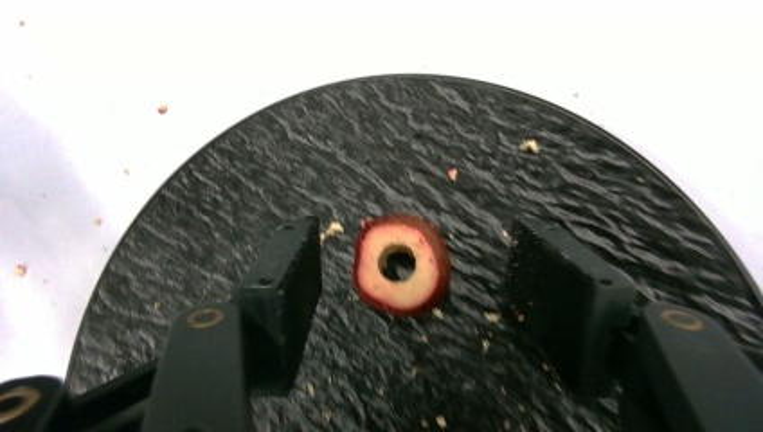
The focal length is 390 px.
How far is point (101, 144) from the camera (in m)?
0.177
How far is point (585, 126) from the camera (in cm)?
11.5
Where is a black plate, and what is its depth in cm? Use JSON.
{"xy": [342, 155], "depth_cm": 13.5}
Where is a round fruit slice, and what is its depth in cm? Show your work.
Pixel: (402, 270)
Endpoints: (401, 215), (401, 314)
Apparent size = 314 - 215 = 99 px
Actual size ≈ 2.8 cm
Depth = focal length × actual size / apparent size = 390 × 2.8 / 99 = 11.0 cm
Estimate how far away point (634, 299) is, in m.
0.067
